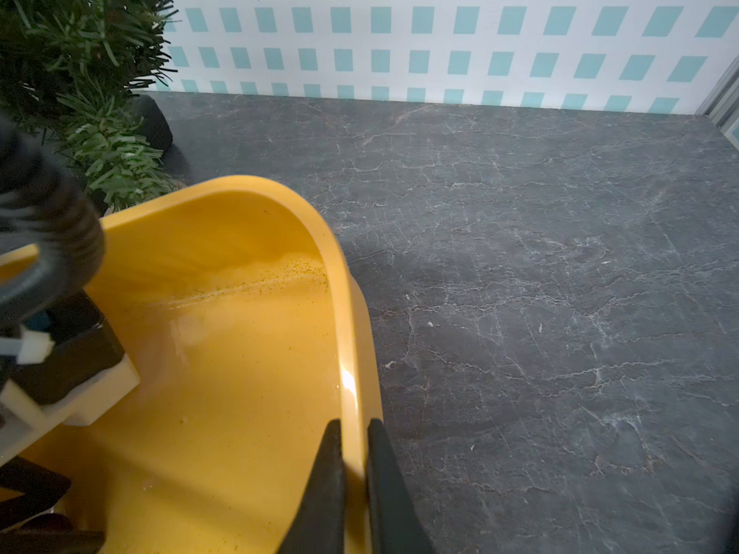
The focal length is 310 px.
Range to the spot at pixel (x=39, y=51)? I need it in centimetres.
14.6 cm
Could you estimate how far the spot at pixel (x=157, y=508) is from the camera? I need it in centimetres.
15.6 cm
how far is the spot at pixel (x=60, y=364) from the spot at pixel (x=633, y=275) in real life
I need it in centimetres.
39.4 cm
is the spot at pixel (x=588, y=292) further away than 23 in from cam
No
